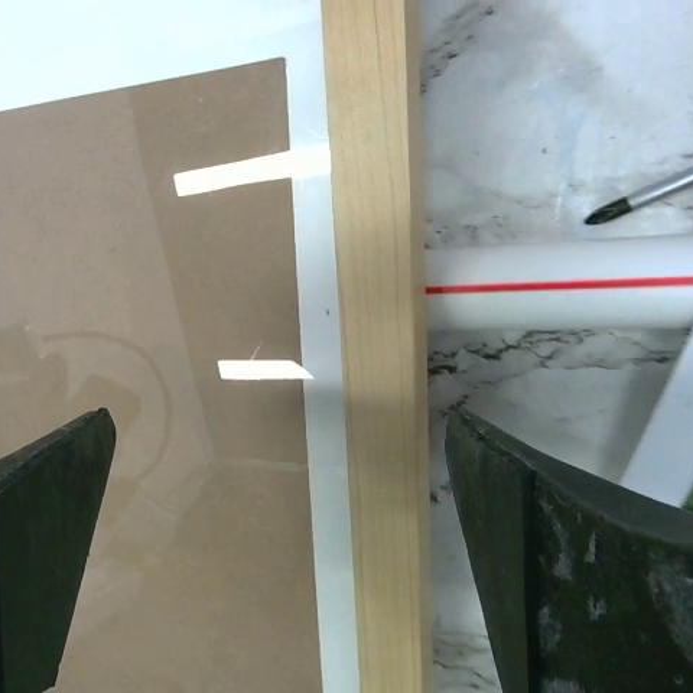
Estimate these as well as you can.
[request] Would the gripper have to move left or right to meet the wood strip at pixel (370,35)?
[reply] right
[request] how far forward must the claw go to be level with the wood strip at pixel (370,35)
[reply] 7.0 centimeters
